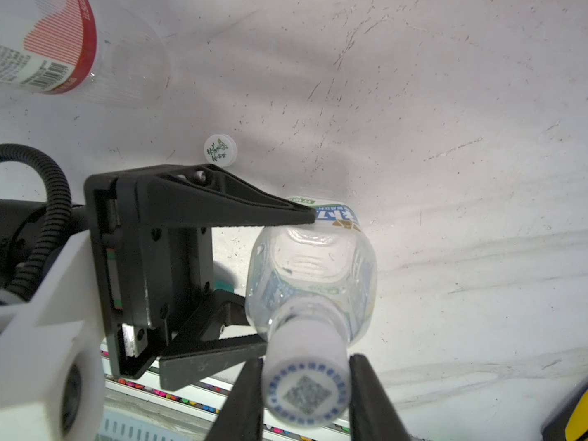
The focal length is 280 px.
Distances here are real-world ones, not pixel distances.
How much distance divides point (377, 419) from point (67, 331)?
8.8 cm

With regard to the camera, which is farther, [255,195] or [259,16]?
[259,16]

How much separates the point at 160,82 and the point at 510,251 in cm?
38.2

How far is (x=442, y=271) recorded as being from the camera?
28.5 centimetres

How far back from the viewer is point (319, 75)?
256 millimetres

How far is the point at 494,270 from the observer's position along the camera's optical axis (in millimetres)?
278

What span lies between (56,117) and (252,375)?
34.6 cm

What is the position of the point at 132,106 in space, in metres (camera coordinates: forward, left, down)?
(0.283, 0.162, -0.107)

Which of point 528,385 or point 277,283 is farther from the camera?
point 528,385

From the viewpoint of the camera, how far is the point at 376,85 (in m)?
0.25

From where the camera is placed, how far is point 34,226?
16.1cm

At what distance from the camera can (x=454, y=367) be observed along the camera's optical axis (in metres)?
0.31

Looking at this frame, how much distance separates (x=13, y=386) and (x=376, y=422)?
0.279 ft

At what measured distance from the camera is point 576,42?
22.6cm

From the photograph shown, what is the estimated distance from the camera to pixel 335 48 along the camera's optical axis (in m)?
0.25

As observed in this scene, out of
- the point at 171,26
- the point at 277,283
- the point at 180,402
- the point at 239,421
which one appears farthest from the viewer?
the point at 180,402

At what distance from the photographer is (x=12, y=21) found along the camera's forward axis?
13.4 centimetres

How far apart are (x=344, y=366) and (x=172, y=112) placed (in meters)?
0.28

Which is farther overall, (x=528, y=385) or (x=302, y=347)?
(x=528, y=385)

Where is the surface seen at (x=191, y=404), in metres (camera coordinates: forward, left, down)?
(0.363, 0.129, 0.217)

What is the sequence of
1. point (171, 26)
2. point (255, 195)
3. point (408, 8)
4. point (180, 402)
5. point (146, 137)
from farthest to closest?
1. point (180, 402)
2. point (146, 137)
3. point (171, 26)
4. point (408, 8)
5. point (255, 195)

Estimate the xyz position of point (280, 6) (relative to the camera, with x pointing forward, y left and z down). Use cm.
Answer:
(24.6, 1.2, -18.0)
